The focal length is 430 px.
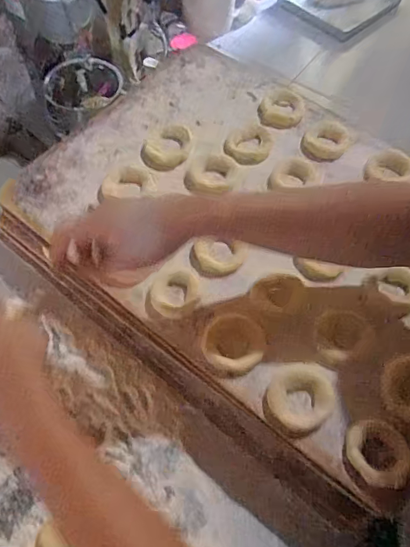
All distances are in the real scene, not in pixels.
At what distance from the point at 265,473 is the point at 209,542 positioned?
9.5cm

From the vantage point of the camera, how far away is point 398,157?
605mm

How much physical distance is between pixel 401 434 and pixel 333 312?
140 millimetres

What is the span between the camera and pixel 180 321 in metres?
0.480

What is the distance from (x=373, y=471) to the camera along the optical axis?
40.2cm

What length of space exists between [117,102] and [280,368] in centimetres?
46.6

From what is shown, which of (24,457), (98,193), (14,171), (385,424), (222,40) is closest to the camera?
(24,457)

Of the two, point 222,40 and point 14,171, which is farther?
point 222,40

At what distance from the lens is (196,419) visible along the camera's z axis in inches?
19.83

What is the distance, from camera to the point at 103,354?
546 millimetres

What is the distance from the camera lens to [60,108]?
1687 millimetres

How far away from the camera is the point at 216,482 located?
0.474 meters

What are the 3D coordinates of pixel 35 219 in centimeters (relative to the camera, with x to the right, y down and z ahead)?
(-22.2, -7.0, 55.8)

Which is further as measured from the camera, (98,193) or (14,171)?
(14,171)

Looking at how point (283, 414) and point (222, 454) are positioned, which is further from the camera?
point (222, 454)

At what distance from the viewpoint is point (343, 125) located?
640mm

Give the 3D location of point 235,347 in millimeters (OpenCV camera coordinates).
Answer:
(33, 80, 460)

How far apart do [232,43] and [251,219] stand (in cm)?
255.7

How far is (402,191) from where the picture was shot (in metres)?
0.409

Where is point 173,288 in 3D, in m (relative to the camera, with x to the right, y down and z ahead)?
(-0.037, 0.018, 0.505)

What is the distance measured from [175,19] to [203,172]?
1845mm

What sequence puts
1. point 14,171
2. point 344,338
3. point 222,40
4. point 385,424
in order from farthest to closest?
point 222,40
point 14,171
point 344,338
point 385,424

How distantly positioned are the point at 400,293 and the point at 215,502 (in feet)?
1.051
